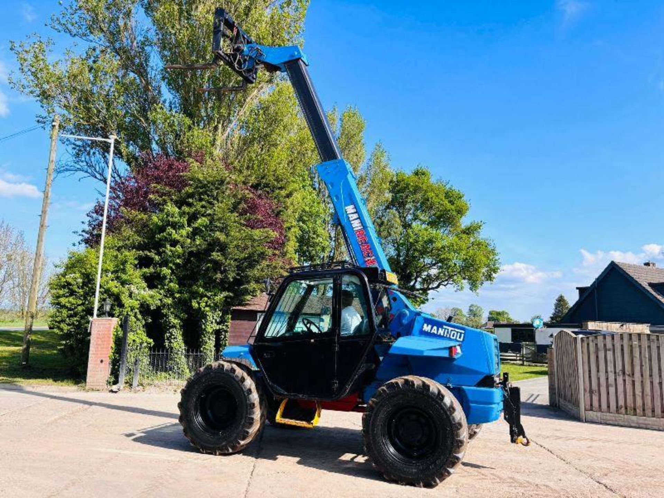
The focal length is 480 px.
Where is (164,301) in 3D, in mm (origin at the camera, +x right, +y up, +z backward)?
(-5102, -1603, -14609)

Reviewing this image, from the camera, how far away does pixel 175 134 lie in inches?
782

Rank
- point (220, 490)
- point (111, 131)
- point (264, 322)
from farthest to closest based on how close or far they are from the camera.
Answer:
1. point (111, 131)
2. point (264, 322)
3. point (220, 490)

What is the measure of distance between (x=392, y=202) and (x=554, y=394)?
2898cm

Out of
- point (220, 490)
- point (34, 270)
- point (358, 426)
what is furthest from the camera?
point (34, 270)

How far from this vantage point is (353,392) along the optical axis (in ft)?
19.5

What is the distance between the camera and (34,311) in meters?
15.9

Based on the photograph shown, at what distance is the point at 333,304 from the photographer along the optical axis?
5.99 m

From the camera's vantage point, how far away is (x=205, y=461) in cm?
575

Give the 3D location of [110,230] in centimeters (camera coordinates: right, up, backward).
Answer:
(-768, 65, -1667)

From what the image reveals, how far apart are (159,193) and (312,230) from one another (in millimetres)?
14052

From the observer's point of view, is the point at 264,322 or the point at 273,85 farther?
the point at 273,85

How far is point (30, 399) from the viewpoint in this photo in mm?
10211

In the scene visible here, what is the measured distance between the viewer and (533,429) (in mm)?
8688

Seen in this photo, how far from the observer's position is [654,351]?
903 centimetres

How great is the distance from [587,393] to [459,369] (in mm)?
5476

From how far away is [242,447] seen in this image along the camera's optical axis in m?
5.99

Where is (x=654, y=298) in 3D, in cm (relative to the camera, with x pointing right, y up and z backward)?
(1992, -304, -2970)

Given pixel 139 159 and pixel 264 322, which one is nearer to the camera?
pixel 264 322

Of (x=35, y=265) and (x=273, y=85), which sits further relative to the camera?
(x=273, y=85)

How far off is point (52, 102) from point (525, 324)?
3762 centimetres

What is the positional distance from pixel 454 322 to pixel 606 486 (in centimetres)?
260

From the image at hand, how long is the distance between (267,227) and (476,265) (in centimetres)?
2246
